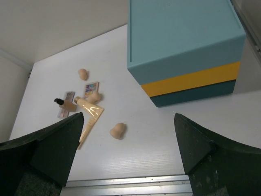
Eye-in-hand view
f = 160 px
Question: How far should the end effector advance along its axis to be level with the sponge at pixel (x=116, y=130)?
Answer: The axial distance from the jaws to the sponge at pixel (x=116, y=130) is 7.0 inches.

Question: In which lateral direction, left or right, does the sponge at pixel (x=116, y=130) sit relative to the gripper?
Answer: Relative to the end effector, the sponge at pixel (x=116, y=130) falls on the left.

